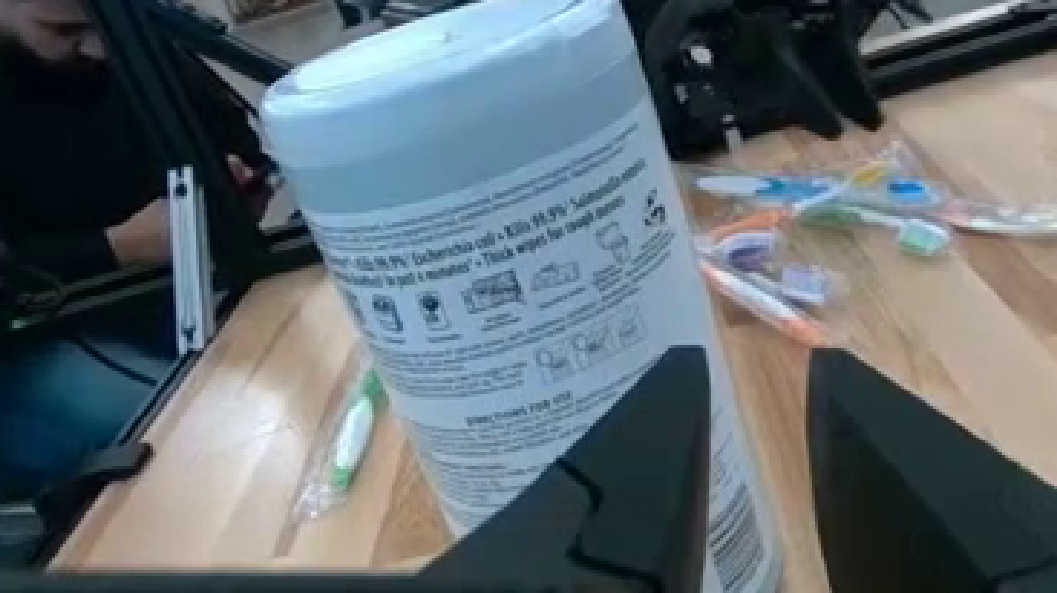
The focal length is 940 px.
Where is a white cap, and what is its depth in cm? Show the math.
Location: (459, 67)
Endpoints: (262, 122), (628, 31)
Size in the image = √((628 − 262)² + (122 − 31)²) = 377 px
True size ≈ 9.7 cm
Depth = focal length × true size / size in the image = 940 × 9.7 / 377 = 24.2 cm
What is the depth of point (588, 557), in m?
0.061
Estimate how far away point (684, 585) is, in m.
0.077
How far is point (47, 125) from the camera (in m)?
1.250
